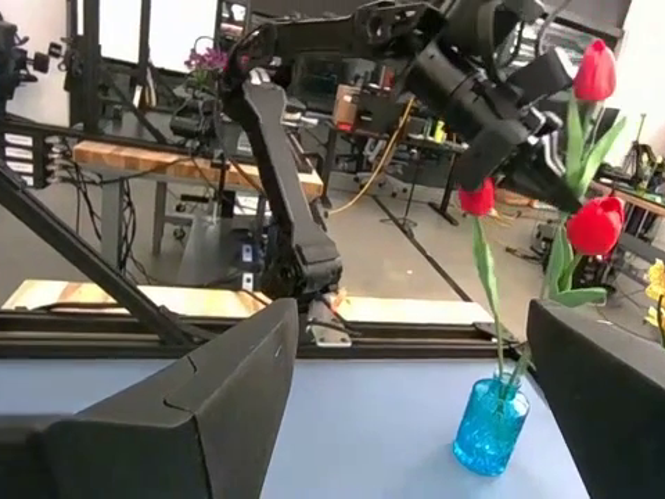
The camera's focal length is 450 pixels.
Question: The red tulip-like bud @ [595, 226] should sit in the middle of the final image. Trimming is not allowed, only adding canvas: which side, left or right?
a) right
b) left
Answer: a)

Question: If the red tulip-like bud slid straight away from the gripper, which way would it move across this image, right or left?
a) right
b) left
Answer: a)

